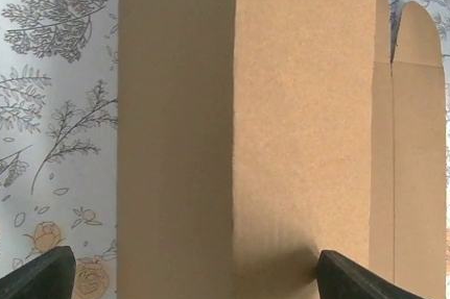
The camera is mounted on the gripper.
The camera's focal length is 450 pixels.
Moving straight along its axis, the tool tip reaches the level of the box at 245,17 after 51 millimeters.
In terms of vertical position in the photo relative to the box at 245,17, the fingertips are further down.
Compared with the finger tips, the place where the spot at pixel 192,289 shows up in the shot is lower.
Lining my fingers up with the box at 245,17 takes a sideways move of 15 millimeters right.
